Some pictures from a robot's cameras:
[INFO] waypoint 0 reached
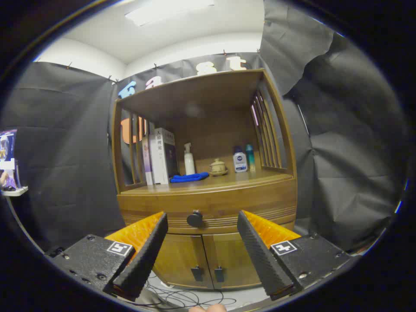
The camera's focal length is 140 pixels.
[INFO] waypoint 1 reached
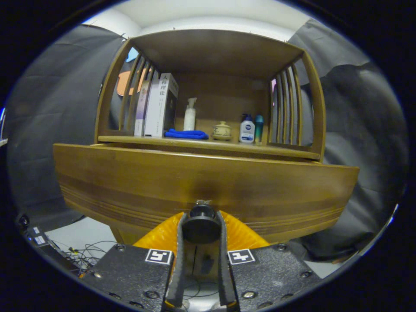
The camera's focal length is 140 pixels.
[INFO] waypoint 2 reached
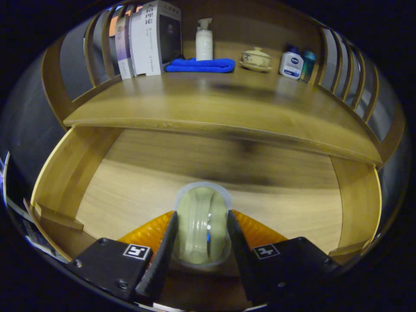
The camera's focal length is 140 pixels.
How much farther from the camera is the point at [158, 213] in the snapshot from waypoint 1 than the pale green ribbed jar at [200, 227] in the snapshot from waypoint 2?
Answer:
2.4 cm
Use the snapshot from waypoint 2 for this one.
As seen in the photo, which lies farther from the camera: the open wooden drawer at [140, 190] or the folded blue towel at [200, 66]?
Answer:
the folded blue towel
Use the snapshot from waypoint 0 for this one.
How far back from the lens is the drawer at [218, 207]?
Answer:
32.4 cm
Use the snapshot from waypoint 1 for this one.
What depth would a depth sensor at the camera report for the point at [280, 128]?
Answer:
46.6 cm
